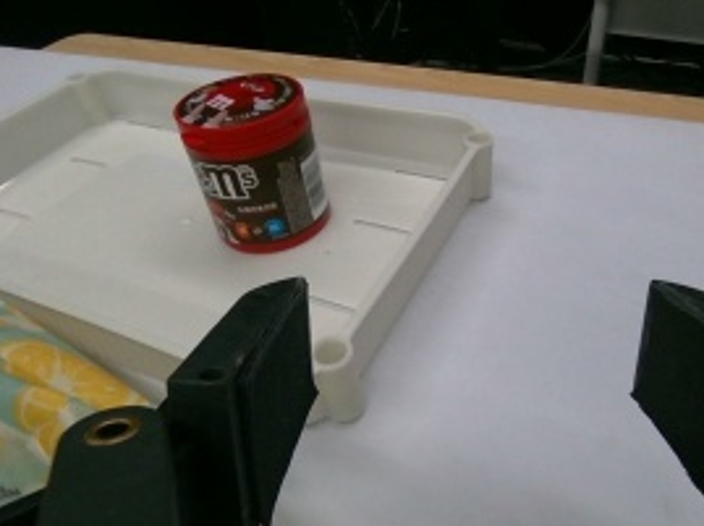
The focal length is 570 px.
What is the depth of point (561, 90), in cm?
44.9
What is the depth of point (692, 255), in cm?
28.5
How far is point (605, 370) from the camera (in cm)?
24.0
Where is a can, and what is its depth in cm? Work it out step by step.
Pixel: (244, 116)
Edge pixels: (230, 79), (286, 248)
Size in the image = √((286 - 230)² + (248 - 79)²) = 178 px
Actual size ≈ 8.8 cm
Depth = focal length × actual size / size in the image = 570 × 8.8 / 178 = 28.2 cm
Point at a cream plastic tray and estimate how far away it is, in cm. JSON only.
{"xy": [51, 213], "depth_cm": 34.9}
